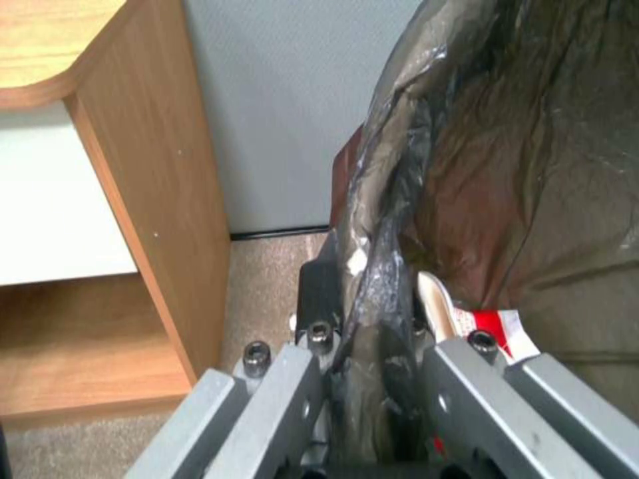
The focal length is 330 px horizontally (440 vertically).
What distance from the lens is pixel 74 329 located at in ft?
1.883

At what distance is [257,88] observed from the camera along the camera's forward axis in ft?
1.826

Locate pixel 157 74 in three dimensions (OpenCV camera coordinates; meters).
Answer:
(-0.199, -0.154, 0.395)

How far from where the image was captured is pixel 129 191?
1.039 ft

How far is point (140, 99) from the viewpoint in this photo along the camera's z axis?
1.145 feet

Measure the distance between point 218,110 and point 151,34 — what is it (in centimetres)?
19.8

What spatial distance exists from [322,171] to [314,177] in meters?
0.019

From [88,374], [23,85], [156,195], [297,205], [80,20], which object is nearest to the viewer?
[23,85]

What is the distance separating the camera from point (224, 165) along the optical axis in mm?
650

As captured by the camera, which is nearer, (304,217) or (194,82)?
(194,82)

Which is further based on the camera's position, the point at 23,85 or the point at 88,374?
the point at 88,374

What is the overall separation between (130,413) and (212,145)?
38.4 centimetres

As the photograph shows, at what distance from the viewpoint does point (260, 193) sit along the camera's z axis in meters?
0.701

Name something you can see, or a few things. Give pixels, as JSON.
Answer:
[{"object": "dark bag liner", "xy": [387, 293]}]

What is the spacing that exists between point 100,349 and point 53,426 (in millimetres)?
121

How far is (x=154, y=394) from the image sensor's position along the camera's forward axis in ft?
1.682

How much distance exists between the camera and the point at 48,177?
0.914 ft

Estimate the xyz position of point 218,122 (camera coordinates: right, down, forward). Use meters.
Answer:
(-0.184, -0.163, 0.592)
